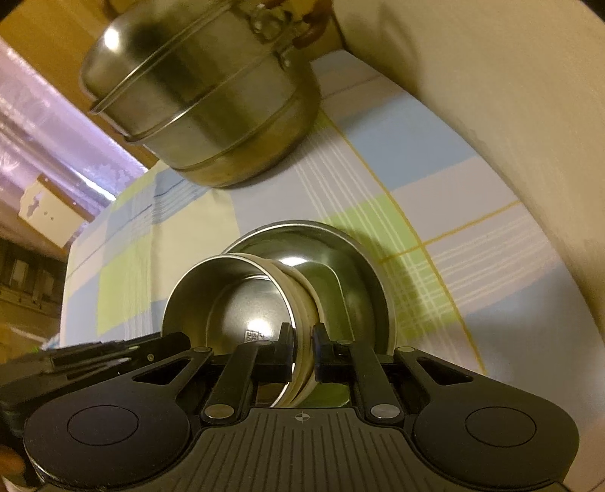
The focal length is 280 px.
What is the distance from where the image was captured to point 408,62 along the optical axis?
29.5 cm

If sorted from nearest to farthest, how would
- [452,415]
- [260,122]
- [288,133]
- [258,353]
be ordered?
1. [452,415]
2. [258,353]
3. [260,122]
4. [288,133]

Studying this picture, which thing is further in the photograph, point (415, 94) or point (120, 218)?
point (120, 218)

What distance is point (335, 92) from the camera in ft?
1.282

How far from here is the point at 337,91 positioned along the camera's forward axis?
39.1cm

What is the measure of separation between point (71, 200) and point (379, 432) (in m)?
1.616

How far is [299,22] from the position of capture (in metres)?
0.245

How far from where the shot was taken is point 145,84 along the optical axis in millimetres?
214

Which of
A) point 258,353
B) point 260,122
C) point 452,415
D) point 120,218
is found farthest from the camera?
point 120,218

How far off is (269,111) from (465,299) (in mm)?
281

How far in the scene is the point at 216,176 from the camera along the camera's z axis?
1.144 feet

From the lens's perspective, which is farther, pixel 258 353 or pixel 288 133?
pixel 288 133

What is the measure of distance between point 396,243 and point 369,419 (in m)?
0.226

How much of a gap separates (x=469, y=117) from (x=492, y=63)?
3.79 inches

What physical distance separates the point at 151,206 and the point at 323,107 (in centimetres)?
35.8

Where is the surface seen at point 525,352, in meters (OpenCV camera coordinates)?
(0.187, 0.076, 0.170)

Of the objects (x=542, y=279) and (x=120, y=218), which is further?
(x=120, y=218)

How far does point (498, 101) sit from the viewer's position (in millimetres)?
182

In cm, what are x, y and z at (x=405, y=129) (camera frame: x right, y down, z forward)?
(13.1, -16.4, 30.7)

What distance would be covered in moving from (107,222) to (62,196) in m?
0.904

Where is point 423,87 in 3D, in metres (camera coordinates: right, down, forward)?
(0.167, -0.236, 0.305)

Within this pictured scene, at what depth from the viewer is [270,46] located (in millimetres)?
234

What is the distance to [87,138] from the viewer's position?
1103 millimetres
